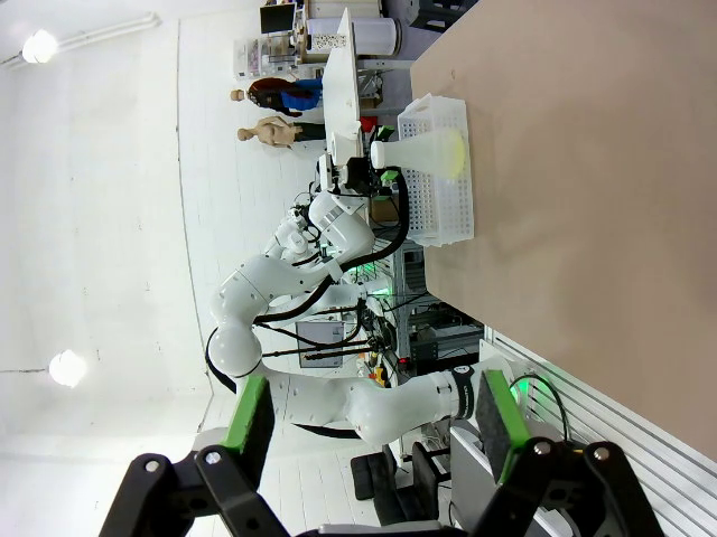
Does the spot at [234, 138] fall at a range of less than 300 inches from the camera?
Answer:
Yes
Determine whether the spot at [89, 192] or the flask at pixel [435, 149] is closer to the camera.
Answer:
The flask at pixel [435, 149]
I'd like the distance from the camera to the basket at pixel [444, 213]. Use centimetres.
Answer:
72.6 centimetres
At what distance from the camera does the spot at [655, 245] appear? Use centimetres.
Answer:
33.5 centimetres
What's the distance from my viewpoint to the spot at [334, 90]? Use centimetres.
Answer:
212.4 centimetres
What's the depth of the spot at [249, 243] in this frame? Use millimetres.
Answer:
4660 millimetres
